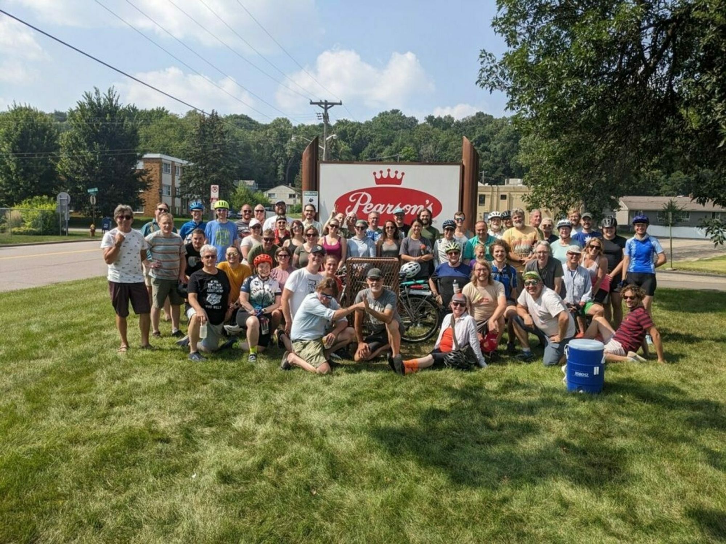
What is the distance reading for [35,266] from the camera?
16.0 m

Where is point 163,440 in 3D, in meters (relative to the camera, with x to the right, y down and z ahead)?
(-1.52, 1.29, 3.93)

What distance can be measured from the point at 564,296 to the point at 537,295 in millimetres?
689

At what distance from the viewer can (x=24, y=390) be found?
486 cm

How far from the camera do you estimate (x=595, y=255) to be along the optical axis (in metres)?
6.78

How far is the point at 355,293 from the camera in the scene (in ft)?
21.9

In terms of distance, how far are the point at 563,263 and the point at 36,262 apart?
16.9 m

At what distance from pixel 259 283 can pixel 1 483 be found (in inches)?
133

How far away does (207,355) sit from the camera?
237 inches

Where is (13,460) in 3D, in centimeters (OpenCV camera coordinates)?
(-237, 128, 350)

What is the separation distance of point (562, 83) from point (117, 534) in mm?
9010

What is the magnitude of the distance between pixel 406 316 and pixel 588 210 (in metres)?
36.8

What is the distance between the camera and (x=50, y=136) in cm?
4453

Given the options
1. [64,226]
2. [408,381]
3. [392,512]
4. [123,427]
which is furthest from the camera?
[64,226]

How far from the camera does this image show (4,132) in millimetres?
42625

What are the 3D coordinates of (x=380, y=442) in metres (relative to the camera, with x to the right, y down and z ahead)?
(0.14, 1.29, 3.92)

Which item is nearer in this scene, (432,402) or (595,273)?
(432,402)

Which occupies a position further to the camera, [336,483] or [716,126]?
[716,126]

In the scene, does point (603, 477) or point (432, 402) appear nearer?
point (603, 477)

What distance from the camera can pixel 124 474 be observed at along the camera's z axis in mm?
3412

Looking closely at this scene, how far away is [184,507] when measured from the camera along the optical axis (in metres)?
3.08

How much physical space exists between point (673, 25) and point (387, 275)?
6853 mm

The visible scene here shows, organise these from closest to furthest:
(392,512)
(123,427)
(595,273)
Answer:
(392,512) < (123,427) < (595,273)
